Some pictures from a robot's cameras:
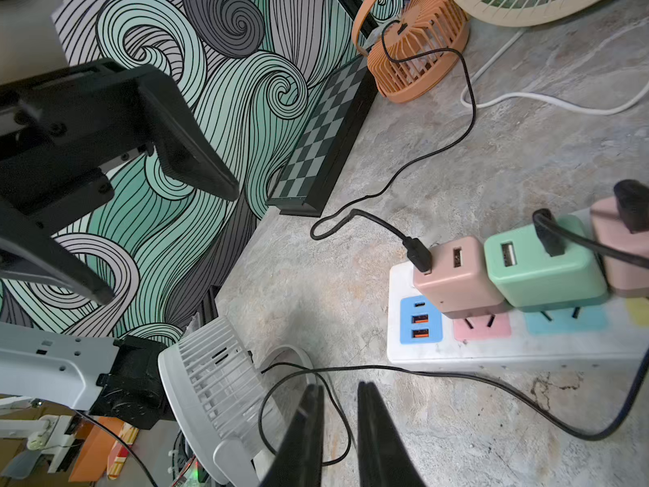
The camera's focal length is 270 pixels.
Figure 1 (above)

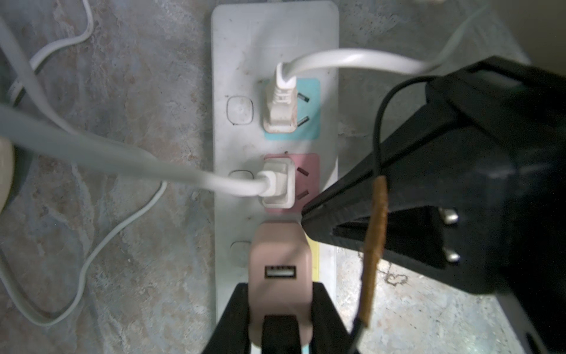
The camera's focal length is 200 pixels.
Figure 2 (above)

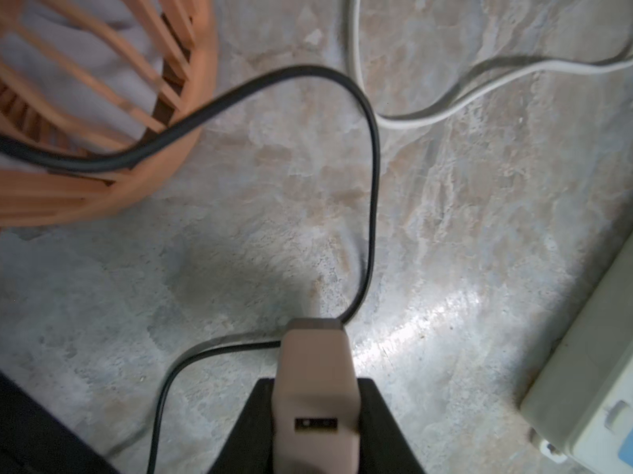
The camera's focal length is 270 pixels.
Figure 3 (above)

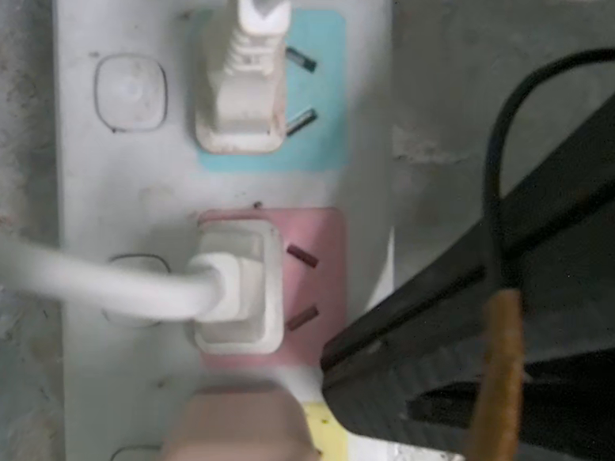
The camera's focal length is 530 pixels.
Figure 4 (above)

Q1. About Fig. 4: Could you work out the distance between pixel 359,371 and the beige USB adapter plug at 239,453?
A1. approximately 1.5 inches

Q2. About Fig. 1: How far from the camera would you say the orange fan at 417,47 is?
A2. approximately 14.2 inches

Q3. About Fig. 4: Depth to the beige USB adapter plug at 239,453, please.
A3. approximately 3.0 inches

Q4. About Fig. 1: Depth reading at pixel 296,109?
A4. approximately 26.8 inches

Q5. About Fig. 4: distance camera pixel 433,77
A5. approximately 6.2 inches

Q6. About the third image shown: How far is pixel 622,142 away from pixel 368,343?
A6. approximately 6.9 inches

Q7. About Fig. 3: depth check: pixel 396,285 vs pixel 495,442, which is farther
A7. pixel 495,442

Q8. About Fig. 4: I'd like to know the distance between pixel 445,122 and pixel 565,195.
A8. approximately 2.9 inches

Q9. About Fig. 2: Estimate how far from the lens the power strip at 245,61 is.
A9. approximately 4.7 inches

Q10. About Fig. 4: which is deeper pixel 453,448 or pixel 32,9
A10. pixel 32,9

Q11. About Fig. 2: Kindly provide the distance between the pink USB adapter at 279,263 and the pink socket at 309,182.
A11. approximately 2.2 inches

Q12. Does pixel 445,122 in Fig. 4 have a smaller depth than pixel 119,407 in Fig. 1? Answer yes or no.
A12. yes

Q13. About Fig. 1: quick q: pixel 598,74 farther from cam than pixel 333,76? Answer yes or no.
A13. no

